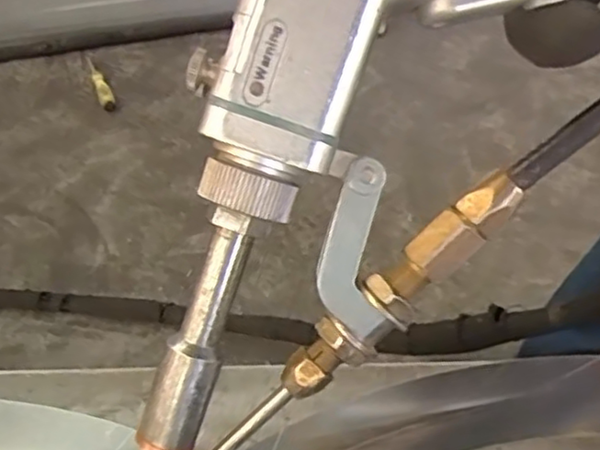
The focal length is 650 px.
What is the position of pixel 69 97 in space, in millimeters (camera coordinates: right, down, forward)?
(-482, -265, 1350)

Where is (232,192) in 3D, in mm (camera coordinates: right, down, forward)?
(-18, -9, 178)

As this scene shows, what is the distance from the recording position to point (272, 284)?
1045 millimetres

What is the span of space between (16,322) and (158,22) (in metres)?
0.786

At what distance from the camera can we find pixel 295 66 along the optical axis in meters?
0.164

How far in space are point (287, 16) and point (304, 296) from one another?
872mm

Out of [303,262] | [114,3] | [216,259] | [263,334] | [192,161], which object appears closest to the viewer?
[216,259]

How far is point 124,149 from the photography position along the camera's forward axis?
4.095ft

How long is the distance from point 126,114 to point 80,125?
0.095 m

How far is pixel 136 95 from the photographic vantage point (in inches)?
53.26

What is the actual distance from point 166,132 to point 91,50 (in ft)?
1.279

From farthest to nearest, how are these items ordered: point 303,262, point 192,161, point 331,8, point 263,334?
point 192,161 → point 303,262 → point 263,334 → point 331,8

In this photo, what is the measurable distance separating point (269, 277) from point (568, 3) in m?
0.896

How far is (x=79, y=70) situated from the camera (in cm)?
142.5

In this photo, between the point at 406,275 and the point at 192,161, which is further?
the point at 192,161

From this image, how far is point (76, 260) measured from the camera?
1086 millimetres

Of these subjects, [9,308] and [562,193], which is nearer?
[9,308]

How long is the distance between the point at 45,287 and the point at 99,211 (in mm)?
180

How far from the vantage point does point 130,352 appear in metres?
0.963

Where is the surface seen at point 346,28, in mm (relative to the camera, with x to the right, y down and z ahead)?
(11, -48, 163)

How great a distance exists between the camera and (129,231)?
44.23 inches

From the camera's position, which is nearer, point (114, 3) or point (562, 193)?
point (562, 193)

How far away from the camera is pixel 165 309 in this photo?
3.250 ft
